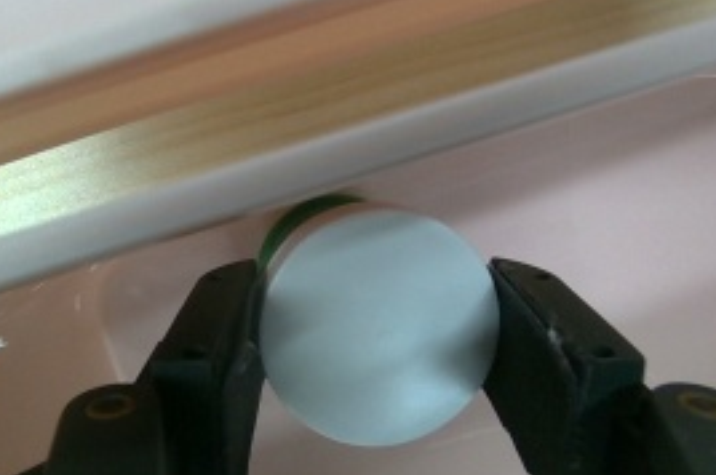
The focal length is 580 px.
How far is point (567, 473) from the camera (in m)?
0.074
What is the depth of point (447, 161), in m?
0.159
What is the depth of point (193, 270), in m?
0.160
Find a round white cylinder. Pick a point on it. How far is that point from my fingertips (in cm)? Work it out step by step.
Where the fingertips would meet: at (367, 308), depth: about 11.4 cm
Round white cylinder: at (380, 350), depth: about 9.3 cm
Forward = object depth - fingertip depth = 9.3 - 11.4 = -2.1 cm
Right of the fingertips: about 0.0 cm
Down from the fingertips: about 0.5 cm
Total distance = sqrt(forward^2 + right^2 + down^2) = sqrt((-2.1)^2 + 0.0^2 + 0.5^2) = 2.2 cm
